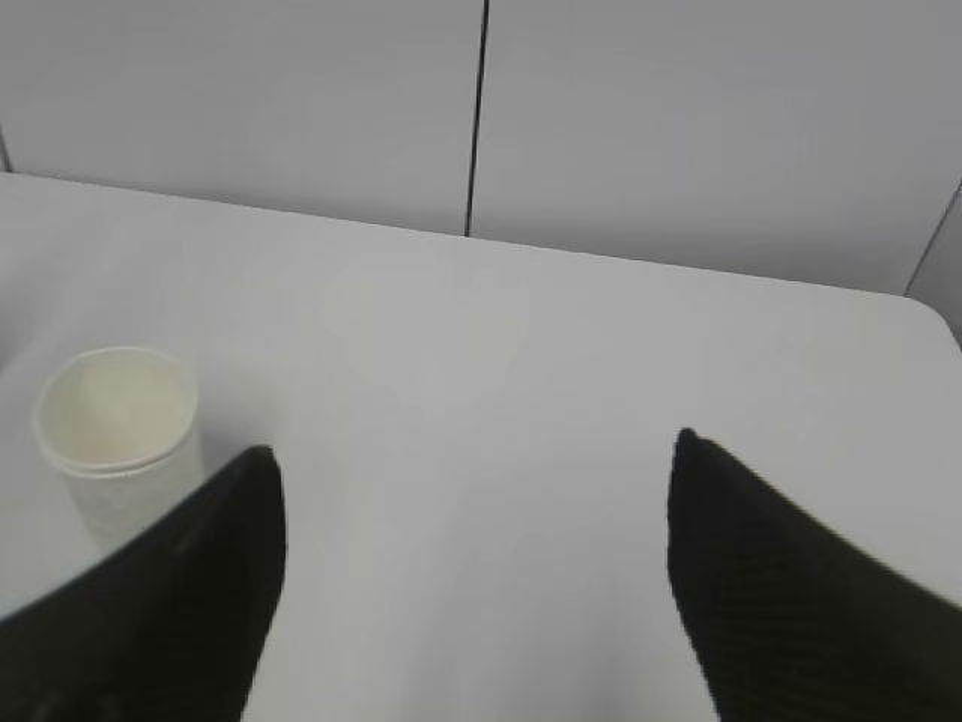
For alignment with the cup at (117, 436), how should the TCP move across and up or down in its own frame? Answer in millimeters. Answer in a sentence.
The gripper should go 173 millimeters left and 124 millimeters down.

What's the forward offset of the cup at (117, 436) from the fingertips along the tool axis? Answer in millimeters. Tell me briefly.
216 millimeters.

